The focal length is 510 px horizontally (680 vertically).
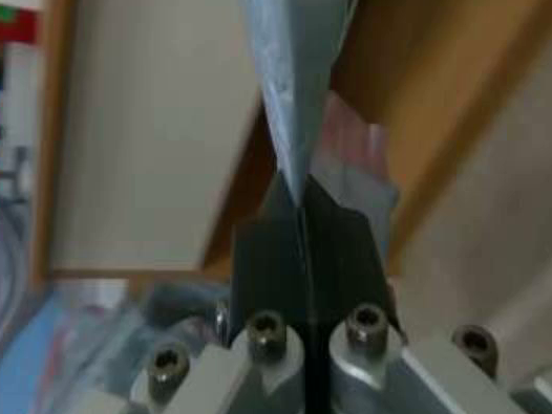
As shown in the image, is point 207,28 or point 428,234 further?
point 428,234

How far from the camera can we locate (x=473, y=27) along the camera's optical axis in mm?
482

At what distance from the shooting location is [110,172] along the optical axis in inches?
16.85

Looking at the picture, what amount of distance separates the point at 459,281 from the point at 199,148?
31.5cm

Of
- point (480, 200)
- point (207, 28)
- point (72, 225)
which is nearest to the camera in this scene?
point (207, 28)

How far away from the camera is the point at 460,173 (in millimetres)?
577

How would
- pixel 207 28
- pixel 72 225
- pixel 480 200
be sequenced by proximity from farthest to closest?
pixel 480 200 > pixel 72 225 > pixel 207 28

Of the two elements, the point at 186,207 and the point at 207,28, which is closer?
the point at 207,28

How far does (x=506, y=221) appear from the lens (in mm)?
526

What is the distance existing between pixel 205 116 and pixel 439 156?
0.849 ft

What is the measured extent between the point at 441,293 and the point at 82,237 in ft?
1.292

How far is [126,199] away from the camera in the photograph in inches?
17.92

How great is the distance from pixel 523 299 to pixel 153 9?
0.396m

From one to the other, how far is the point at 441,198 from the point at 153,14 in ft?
1.264

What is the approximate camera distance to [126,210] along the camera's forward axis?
0.463 m

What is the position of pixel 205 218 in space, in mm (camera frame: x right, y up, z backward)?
(-70, -8, -508)

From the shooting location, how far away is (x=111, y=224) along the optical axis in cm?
46.9

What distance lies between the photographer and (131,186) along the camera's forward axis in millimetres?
446

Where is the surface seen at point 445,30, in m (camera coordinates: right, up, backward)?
(0.170, 0.133, -0.512)

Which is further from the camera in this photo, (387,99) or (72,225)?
(387,99)

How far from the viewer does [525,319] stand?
50.0cm

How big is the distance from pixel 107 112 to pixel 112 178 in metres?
0.060

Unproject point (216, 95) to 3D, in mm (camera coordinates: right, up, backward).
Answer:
(-48, 68, -413)
